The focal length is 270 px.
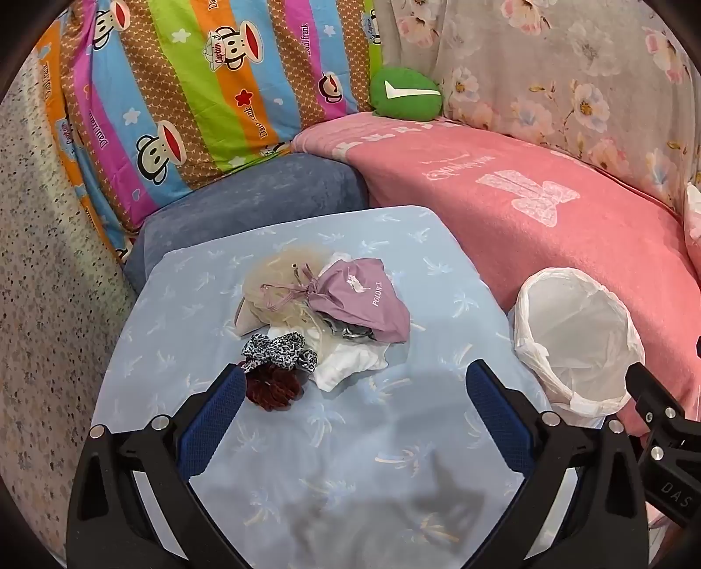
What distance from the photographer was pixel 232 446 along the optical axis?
0.237 metres

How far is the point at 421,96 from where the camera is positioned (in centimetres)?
100.3

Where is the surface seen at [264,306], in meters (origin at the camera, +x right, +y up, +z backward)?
(-0.106, -0.023, -0.298)

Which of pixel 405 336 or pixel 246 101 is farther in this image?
pixel 246 101

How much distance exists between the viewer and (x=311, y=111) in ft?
3.100

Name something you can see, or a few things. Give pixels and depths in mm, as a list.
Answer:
- light blue palm-print tabletop [359,460]: 225 mm

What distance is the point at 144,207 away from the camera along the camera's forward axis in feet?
2.328

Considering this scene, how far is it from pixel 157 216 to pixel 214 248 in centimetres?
45.5

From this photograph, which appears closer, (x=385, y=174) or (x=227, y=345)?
(x=227, y=345)

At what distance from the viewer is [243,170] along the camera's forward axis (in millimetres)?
928

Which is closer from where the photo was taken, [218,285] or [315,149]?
[218,285]

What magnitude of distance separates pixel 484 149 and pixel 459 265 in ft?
1.881

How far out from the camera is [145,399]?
0.274 meters

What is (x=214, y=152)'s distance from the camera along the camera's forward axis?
795 millimetres

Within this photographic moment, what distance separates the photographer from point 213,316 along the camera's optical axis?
0.383 meters

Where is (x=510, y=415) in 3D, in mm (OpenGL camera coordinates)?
(51, -43, -71)

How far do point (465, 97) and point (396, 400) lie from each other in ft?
4.027

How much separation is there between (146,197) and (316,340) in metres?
0.884
